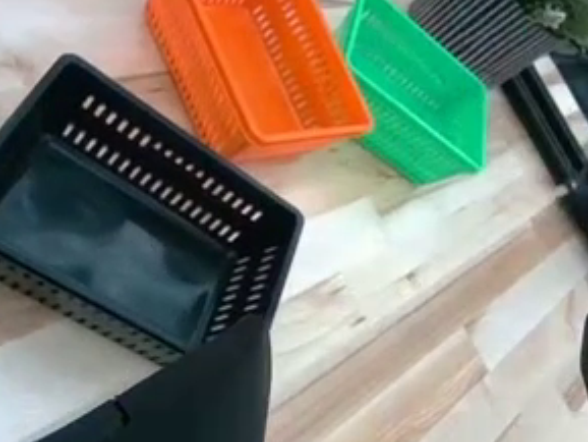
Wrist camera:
Q1. Distance of pixel (112, 245) from the lens, in inches?
A1. Depth: 15.0 inches.

Q2. Which of pixel (570, 5) or pixel (580, 245) is the shorter distance from the camera?
A2. It looks like pixel (570, 5) is nearer.

Q3. Of pixel (60, 231) and pixel (534, 194), which one is farther from the camera?
A3. I'd go with pixel (534, 194).

Q4. Give me the depth of pixel (332, 371). [inches]
A4. Looks like 17.4 inches.

Q5. Estimate how far from the lens pixel (511, 186) is. [inches]
A5. I'd estimate 27.4 inches.

Q6. Pixel (570, 5) to pixel (580, 245), how far, in inches?
A6. About 11.2 inches.

